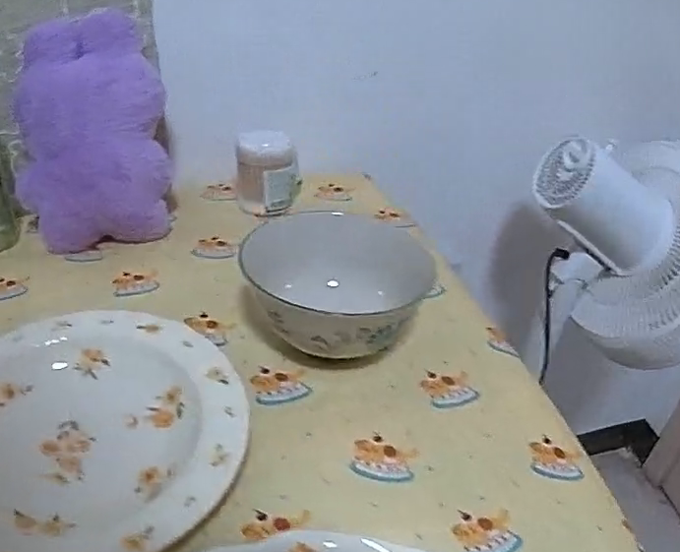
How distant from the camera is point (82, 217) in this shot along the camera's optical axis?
0.496 meters

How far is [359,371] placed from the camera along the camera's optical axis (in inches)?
16.19

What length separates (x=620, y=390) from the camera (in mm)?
1203

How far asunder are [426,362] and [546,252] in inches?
20.95

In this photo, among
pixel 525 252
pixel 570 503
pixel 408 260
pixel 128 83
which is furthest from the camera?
pixel 525 252

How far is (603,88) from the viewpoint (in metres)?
0.756

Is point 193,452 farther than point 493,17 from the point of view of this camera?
No

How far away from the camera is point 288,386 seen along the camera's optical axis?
39.3 cm

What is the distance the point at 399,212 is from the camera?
0.615m

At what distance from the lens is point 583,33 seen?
700 millimetres

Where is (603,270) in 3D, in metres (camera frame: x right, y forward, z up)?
(0.318, 0.685, 0.022)

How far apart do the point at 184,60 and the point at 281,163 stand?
148 millimetres

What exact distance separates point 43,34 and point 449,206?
51.3cm

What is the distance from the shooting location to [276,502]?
1.030ft

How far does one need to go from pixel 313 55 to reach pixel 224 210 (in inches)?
7.65

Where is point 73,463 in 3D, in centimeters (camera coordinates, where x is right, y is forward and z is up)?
(-15.4, 31.5, -10.6)

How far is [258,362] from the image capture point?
409 mm

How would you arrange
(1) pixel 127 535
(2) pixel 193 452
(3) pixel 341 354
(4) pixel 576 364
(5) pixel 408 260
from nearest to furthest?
(1) pixel 127 535
(2) pixel 193 452
(3) pixel 341 354
(5) pixel 408 260
(4) pixel 576 364

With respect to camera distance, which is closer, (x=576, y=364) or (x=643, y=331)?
(x=643, y=331)

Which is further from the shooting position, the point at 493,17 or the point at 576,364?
the point at 576,364

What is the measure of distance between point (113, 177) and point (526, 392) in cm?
36.9

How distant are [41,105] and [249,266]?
255 millimetres

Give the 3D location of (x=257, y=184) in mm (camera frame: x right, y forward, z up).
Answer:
(-75, 570, 88)
